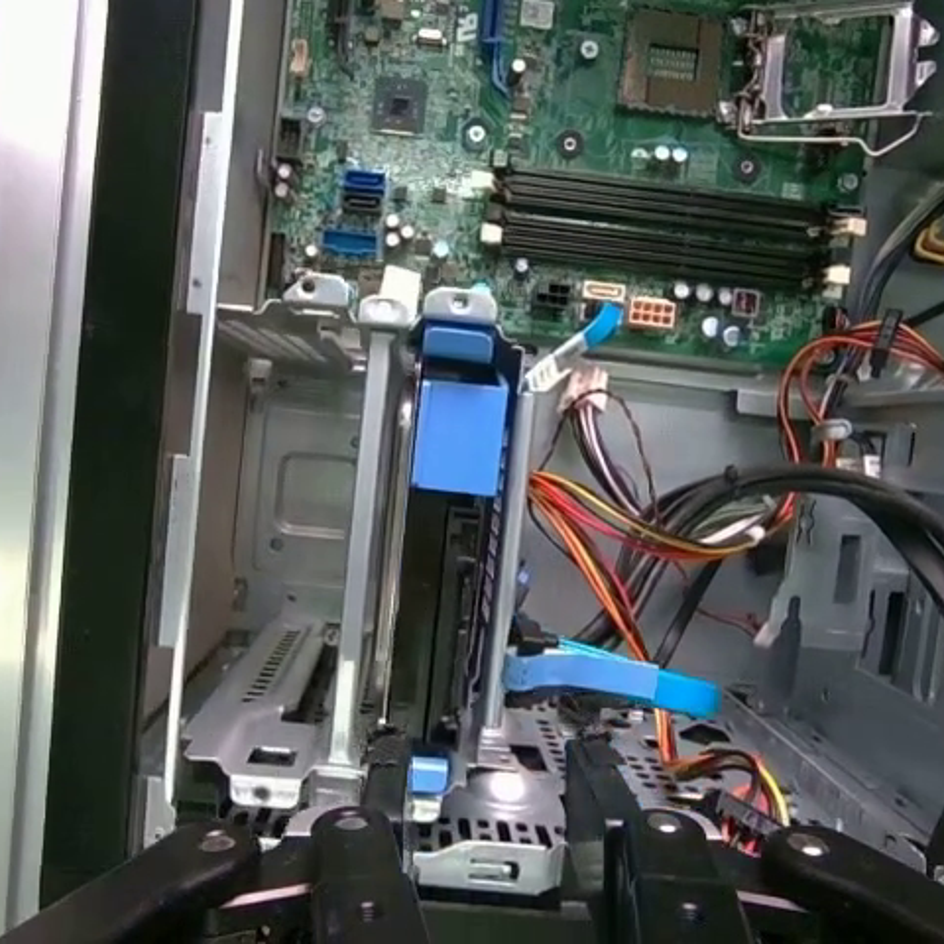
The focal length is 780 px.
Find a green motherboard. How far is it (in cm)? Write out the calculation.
Location: (571, 107)
Endpoints: (278, 138), (858, 194)
Size in the image = sqrt((858 - 278)^2 + (194 - 138)^2) = 583 px
True size ≈ 24.4 cm
Depth = focal length * true size / size in the image = 780 * 24.4 / 583 = 32.6 cm
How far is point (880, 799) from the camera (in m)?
0.261
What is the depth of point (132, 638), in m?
0.173
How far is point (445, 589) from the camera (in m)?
0.195
